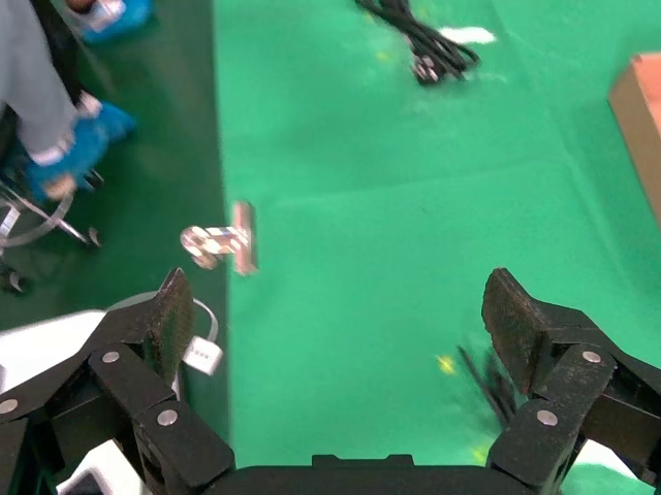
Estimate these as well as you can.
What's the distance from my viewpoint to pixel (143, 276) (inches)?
It's roughly 45.9 in from the lens.

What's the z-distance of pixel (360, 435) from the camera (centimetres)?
It's about 33.8 cm away.

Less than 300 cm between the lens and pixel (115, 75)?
Yes

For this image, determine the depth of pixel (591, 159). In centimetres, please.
Maybe 44.2 cm.

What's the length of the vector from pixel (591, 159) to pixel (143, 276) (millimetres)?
1052 mm

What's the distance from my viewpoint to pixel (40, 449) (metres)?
Its depth is about 0.084 m.

